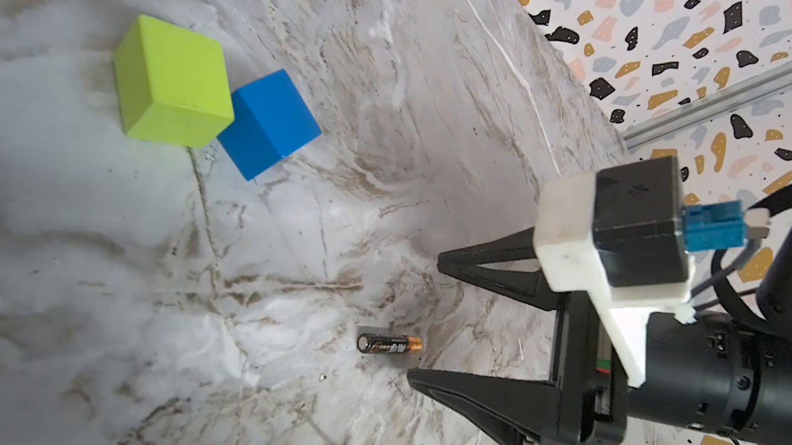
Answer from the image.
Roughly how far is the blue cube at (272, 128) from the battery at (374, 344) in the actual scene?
11.3cm
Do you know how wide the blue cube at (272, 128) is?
4.0cm
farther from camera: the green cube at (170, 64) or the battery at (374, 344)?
the battery
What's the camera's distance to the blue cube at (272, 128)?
19.0cm
